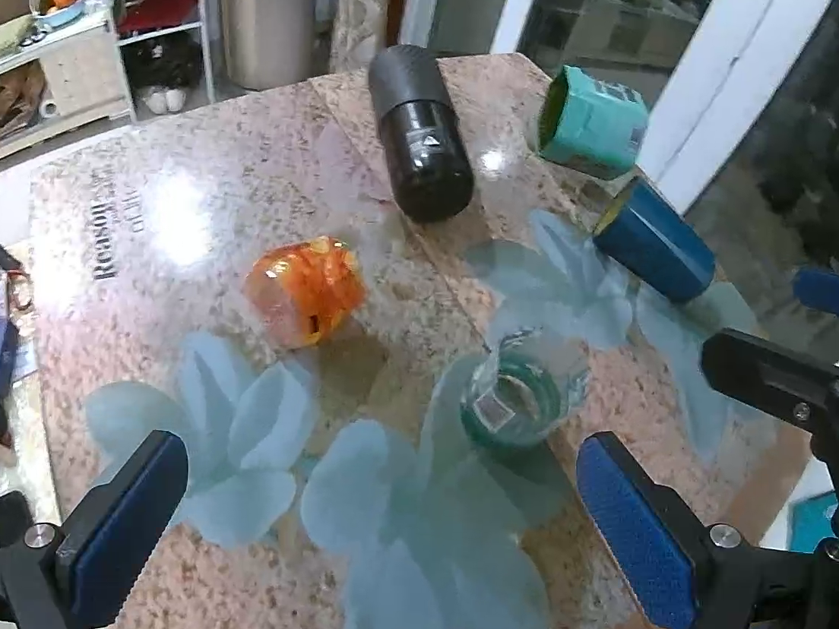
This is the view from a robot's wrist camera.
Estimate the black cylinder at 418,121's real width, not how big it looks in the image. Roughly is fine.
The black cylinder at 418,121 has a width of 7cm.
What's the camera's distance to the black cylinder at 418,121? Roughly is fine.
The distance from the camera to the black cylinder at 418,121 is 37cm.
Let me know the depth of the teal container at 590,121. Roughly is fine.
The z-distance from the camera to the teal container at 590,121 is 40cm.
